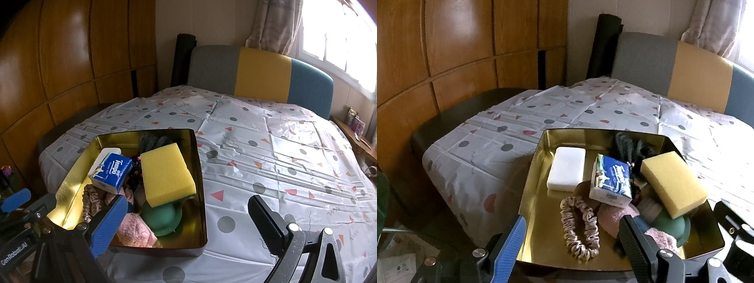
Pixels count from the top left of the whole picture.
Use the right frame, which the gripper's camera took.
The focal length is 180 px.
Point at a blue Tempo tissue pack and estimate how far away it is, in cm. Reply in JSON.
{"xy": [613, 181], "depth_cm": 22.8}
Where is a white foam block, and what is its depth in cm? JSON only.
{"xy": [566, 168], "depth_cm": 31.5}
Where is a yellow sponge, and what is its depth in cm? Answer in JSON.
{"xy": [674, 186], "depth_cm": 22.0}
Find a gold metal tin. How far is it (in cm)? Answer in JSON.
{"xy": [537, 169], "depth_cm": 31.3}
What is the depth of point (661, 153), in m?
0.373
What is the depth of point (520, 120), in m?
0.502
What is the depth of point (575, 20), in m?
1.108
